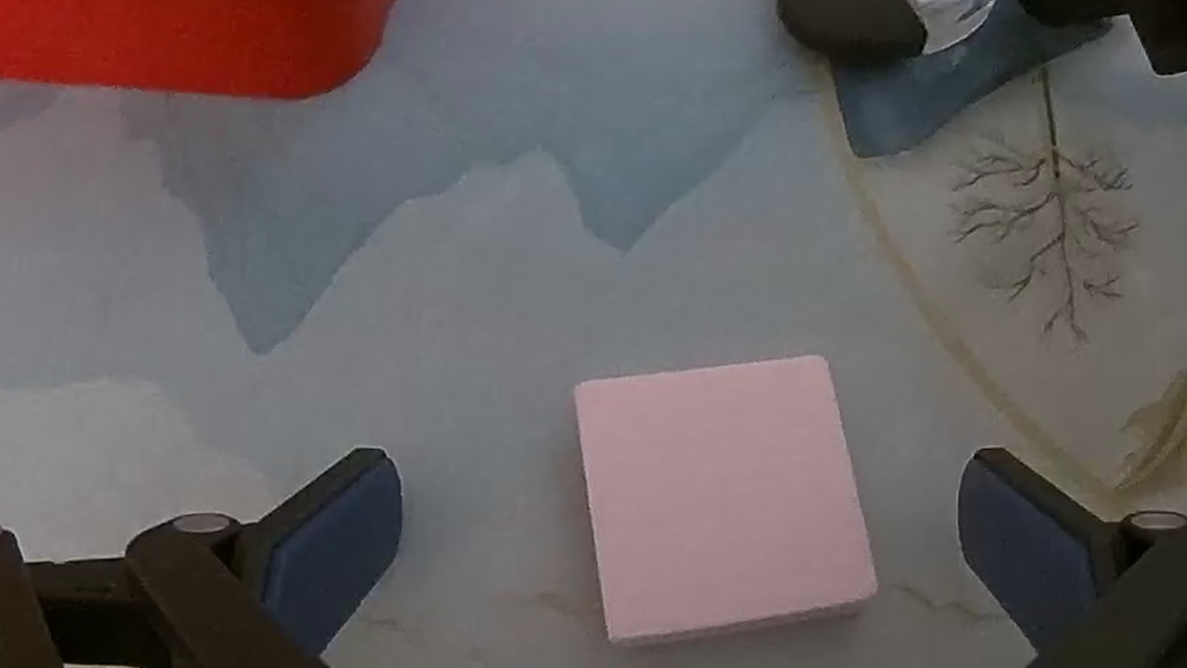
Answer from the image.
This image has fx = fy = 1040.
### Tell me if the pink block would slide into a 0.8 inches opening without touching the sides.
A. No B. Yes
A.

